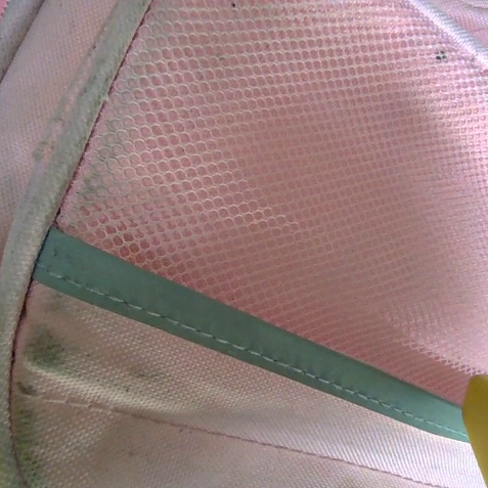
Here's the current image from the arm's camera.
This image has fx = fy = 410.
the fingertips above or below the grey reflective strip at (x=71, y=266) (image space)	below
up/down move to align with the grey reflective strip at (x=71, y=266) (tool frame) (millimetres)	32 up
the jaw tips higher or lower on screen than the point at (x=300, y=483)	higher
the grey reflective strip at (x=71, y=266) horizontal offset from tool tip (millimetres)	40 to the left
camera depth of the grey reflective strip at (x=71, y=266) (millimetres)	84
